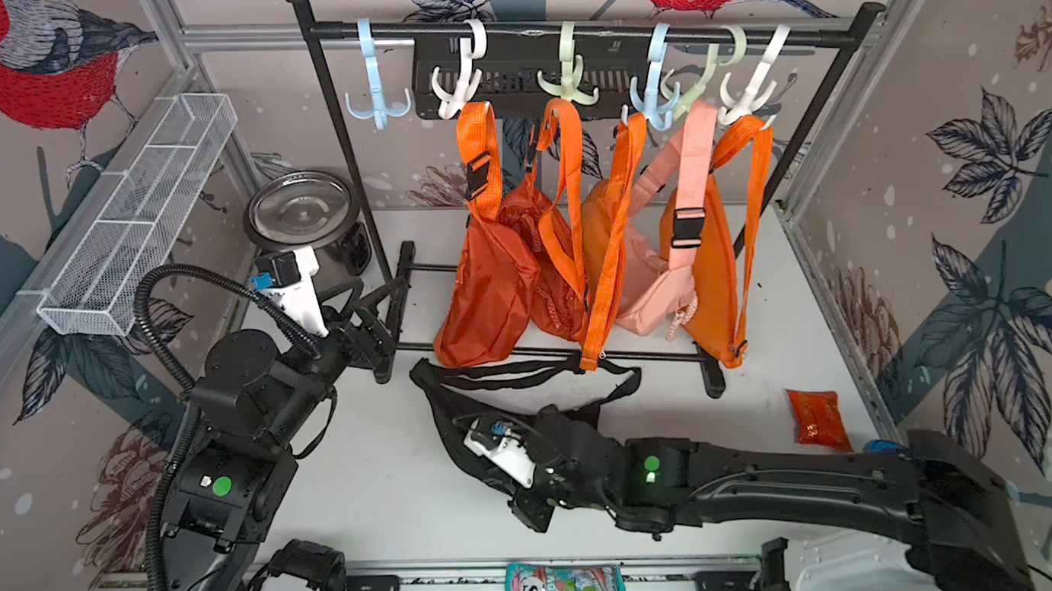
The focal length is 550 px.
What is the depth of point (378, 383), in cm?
96.8
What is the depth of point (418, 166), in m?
1.203
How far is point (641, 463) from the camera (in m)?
0.563
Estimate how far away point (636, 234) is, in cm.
106.0
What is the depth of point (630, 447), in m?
0.604
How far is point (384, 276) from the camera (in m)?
0.989
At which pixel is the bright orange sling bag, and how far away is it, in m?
(722, 271), 0.895 m
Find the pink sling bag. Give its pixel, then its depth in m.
(660, 298), 0.857 m
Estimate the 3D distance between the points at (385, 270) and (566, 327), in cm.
33.2
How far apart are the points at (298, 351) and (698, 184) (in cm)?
54.7
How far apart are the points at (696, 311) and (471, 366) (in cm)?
39.2
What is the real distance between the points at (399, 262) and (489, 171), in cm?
42.9
